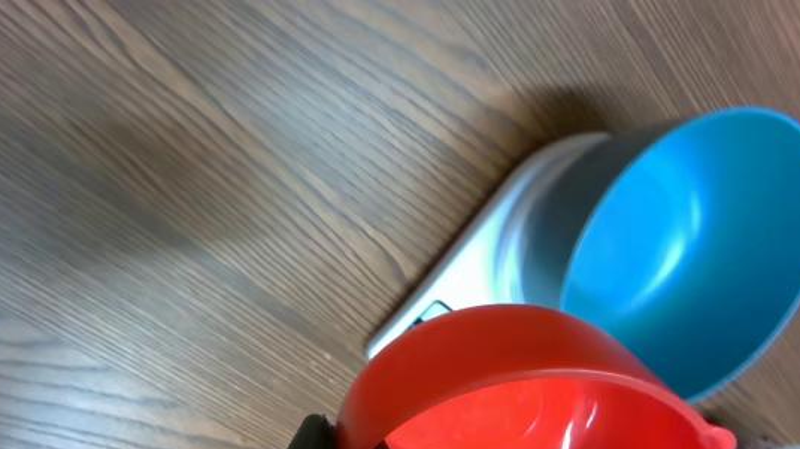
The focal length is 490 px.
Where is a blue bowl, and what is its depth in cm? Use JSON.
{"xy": [694, 252], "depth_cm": 31.1}
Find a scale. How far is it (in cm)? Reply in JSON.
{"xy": [475, 278], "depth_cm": 30.6}
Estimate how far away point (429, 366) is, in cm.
7.1
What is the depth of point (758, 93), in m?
0.349
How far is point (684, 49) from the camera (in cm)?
32.0
